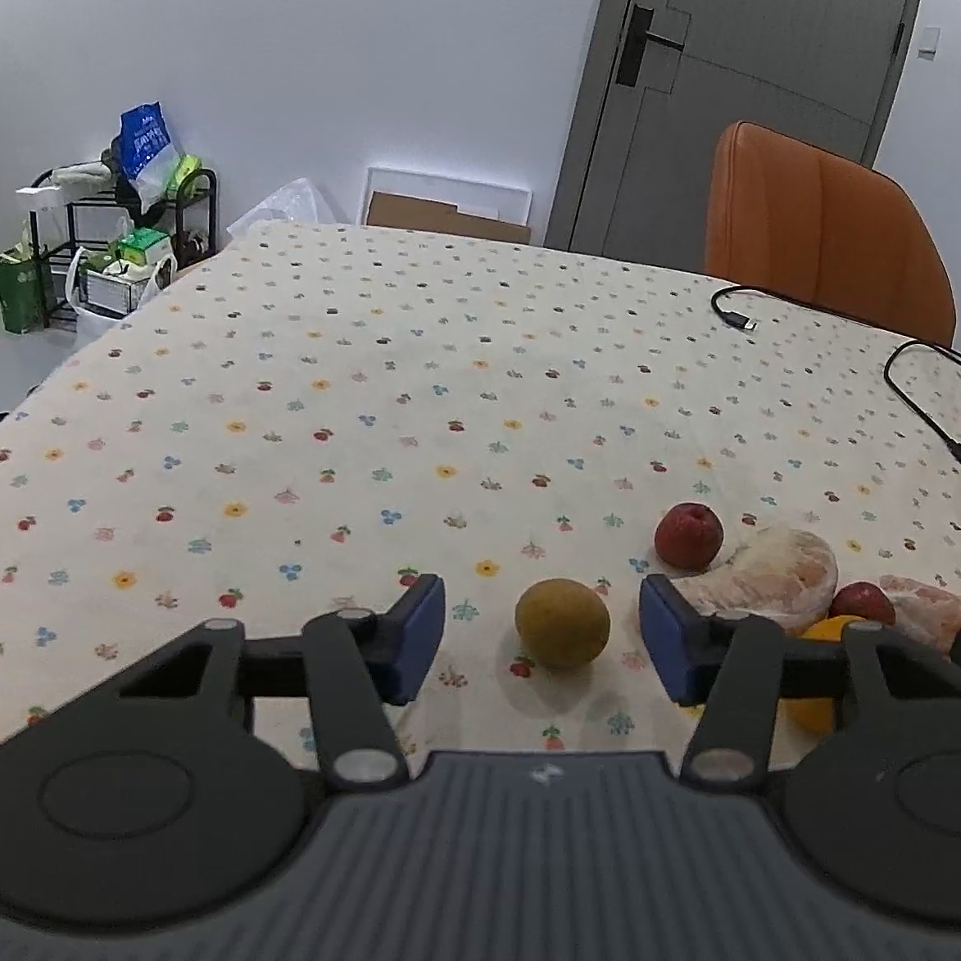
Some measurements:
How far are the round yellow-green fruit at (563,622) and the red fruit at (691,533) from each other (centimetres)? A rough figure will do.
It's about 7 centimetres.
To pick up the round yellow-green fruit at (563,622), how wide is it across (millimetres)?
Looks like 26 millimetres.
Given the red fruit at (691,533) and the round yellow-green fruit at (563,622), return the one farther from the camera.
That would be the red fruit.
